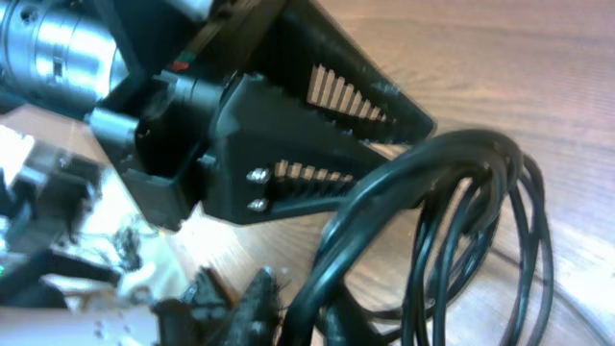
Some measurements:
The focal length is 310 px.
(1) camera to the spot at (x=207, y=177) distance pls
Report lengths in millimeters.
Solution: roughly 104 millimeters
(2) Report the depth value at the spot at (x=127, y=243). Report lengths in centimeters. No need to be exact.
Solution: roughly 258 centimeters
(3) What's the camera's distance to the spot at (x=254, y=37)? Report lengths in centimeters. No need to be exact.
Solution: roughly 10 centimeters
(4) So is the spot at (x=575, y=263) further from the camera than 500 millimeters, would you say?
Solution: no
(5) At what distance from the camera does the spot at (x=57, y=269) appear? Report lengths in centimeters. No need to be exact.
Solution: roughly 180 centimeters
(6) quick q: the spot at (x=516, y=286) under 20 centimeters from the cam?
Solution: no
